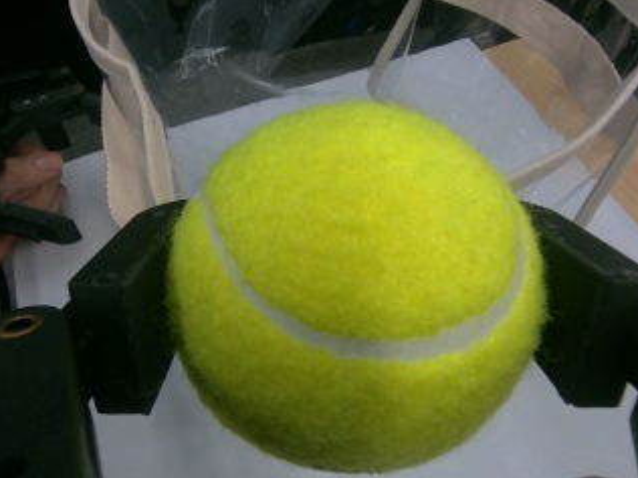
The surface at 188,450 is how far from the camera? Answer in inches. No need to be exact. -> Around 12 in.
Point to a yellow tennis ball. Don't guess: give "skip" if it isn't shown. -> 358,289
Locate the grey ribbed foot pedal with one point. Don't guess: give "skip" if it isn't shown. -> skip
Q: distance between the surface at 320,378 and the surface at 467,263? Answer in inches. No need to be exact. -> Around 1 in.
